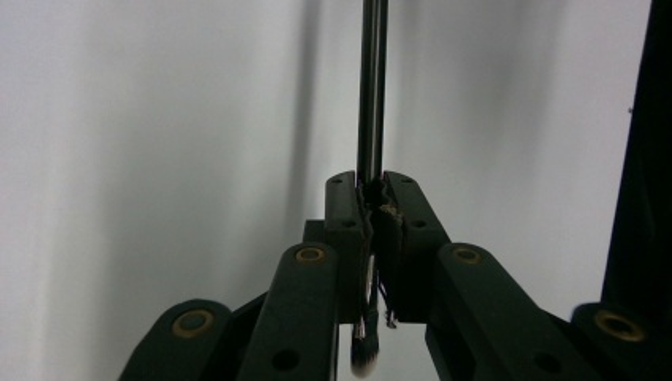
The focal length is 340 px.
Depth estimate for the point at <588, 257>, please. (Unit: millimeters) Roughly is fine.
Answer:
177mm
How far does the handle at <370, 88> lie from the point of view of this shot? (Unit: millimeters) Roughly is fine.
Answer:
92mm
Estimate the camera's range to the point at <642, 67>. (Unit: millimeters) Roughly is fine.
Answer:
173mm
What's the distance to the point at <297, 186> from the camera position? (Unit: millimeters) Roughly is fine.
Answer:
161mm
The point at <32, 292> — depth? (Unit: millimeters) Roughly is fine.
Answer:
153mm
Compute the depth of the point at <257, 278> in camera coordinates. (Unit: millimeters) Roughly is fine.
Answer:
161mm
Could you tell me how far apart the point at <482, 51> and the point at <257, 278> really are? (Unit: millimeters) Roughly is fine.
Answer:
153mm
